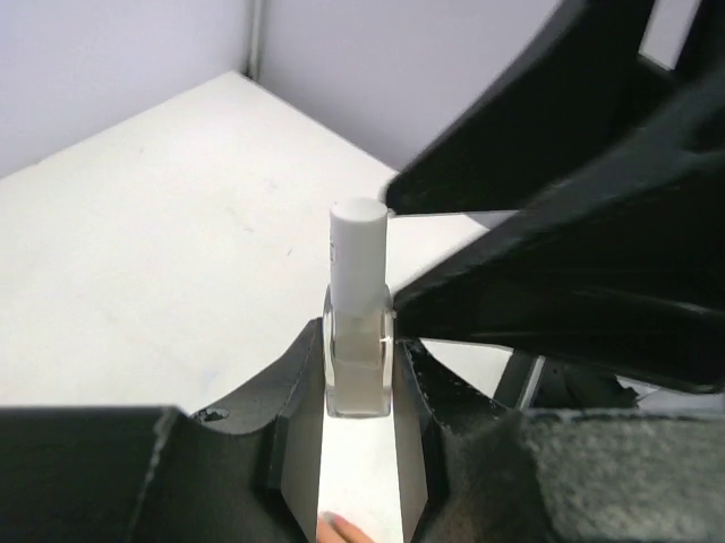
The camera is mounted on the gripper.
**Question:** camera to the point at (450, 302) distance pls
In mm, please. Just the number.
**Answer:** 113

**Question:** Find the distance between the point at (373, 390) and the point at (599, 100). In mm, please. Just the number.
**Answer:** 112

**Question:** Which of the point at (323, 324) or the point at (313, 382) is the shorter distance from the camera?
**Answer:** point at (313, 382)

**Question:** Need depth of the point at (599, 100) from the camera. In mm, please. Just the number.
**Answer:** 134

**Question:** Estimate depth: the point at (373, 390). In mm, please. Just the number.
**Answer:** 132

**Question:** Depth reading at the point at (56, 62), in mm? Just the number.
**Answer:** 564

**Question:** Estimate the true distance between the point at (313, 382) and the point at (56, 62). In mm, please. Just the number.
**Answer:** 673

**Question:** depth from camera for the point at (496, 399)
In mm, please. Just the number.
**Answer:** 594

